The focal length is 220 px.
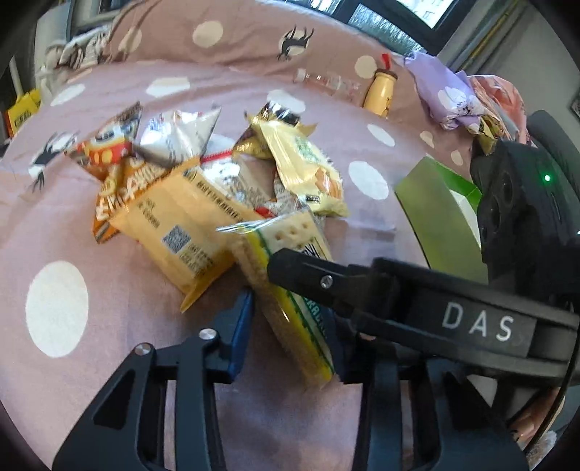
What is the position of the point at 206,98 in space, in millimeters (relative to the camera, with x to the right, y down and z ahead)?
(-118, -194, 251)

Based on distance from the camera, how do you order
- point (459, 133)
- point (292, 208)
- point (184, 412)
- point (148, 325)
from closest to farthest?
point (184, 412) < point (148, 325) < point (292, 208) < point (459, 133)

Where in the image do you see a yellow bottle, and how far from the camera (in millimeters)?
(379, 90), 449 millimeters

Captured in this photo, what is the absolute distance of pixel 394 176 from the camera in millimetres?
312

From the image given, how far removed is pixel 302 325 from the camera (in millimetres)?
111

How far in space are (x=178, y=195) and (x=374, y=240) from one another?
18.4cm

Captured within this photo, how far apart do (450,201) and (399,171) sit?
0.483ft

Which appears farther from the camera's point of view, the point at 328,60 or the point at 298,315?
the point at 328,60

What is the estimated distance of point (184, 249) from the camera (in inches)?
4.64

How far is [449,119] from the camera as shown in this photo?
46.8cm

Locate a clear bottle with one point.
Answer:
(326, 81)

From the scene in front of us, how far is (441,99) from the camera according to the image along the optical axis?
0.432 meters

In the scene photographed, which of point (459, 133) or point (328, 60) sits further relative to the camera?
point (459, 133)

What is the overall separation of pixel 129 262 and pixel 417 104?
2.410 feet

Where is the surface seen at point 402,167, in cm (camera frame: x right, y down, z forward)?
(20.0, -12.5, 34.6)

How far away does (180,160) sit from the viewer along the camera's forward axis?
5.71 inches

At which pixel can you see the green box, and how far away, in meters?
(435,221), 0.223 meters

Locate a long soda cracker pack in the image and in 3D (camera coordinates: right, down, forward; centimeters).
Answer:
(290, 290), at (0.0, 2.3, 9.3)

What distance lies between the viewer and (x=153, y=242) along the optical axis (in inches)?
4.57

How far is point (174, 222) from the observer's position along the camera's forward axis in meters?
0.122

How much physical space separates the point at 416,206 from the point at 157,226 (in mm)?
277
